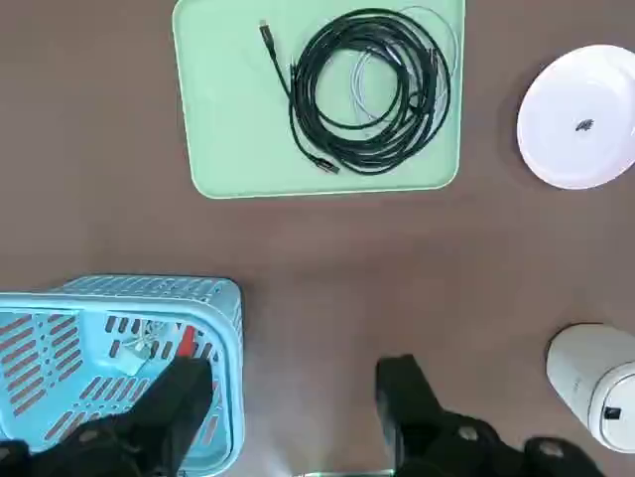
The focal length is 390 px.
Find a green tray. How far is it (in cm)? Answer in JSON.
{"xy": [229, 110], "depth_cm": 53.1}
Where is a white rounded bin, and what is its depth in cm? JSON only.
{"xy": [590, 383], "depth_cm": 51.1}
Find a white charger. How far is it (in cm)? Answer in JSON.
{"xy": [139, 343], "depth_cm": 60.7}
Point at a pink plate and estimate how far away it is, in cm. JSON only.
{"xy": [580, 114], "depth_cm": 52.0}
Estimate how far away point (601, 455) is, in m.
0.667
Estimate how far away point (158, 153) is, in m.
0.549
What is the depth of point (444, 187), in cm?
55.3
